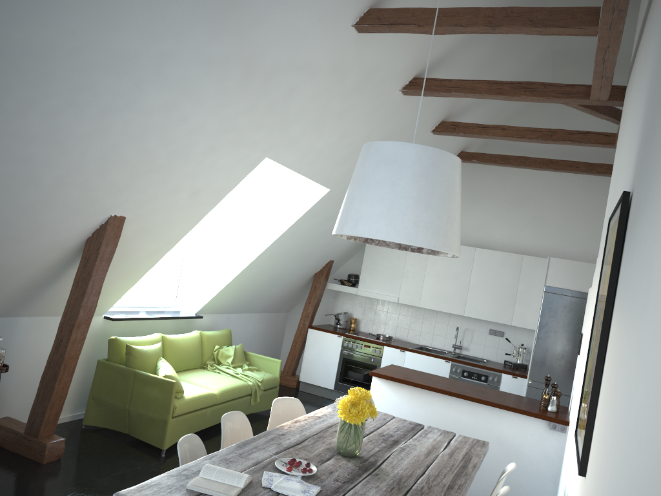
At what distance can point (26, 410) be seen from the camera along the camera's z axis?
4.69 metres

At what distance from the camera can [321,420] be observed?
374 cm

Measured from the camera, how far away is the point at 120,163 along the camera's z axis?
3.76 m

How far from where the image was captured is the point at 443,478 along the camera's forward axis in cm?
303

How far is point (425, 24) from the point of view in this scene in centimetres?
387

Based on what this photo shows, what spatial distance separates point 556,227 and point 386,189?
5461 mm

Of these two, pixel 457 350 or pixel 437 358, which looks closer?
pixel 437 358

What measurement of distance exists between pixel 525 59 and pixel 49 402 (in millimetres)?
5863

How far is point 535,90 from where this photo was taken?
4825mm

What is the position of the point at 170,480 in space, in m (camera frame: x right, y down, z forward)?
(-0.67, 0.97, 2.39)

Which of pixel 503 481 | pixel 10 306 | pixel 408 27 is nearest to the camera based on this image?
pixel 503 481

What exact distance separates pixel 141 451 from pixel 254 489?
8.73ft

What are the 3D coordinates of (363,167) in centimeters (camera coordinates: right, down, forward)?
(17, -42, 297)

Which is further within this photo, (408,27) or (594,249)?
(594,249)

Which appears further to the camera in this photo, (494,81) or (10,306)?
(494,81)

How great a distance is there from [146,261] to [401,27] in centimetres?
286

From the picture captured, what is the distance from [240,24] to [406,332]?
5636mm

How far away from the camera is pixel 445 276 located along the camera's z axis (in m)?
7.59

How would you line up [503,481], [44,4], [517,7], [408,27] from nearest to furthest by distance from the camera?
1. [44,4]
2. [503,481]
3. [517,7]
4. [408,27]

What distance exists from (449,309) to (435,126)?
2.45 m

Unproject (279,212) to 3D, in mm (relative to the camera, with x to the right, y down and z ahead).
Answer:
(-561, -390, 6338)

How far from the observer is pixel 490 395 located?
198 inches

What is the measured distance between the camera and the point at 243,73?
380 cm
